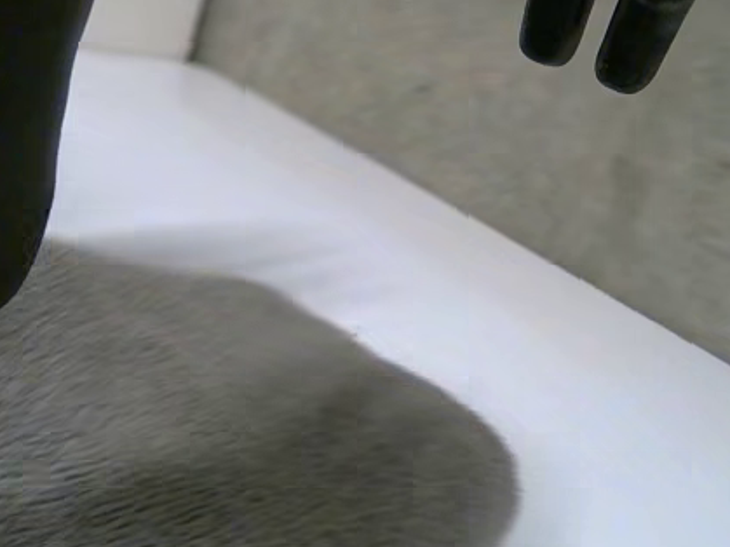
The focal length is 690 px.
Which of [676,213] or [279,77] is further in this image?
[279,77]

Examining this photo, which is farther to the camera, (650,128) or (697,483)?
(650,128)

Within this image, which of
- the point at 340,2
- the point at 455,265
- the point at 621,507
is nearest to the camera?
the point at 621,507

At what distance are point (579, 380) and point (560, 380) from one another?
19 mm

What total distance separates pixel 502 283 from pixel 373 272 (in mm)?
132

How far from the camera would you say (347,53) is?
78.7 centimetres

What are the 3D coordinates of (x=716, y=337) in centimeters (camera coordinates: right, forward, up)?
(31.0, 61.3, -5.6)

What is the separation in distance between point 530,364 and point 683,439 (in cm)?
10.9

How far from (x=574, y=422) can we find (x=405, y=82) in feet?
1.461

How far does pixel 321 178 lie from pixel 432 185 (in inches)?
5.59

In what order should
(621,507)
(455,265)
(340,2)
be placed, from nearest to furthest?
(621,507)
(455,265)
(340,2)

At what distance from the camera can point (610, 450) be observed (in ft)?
1.387

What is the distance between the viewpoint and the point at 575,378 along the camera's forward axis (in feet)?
1.598

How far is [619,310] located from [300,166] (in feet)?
1.086

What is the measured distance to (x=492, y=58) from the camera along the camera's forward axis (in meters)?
0.687

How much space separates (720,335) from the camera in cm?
61.1

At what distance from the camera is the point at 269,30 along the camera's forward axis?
2.788 ft

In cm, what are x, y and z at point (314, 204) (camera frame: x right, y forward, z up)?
(-4.5, 60.5, 6.1)

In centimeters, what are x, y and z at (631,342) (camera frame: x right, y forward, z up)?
(22.2, 57.9, -5.7)

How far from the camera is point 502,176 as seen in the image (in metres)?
0.703

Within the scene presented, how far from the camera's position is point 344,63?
79.2 cm

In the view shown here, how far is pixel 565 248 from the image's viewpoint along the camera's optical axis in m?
0.678

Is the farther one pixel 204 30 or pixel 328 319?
pixel 204 30
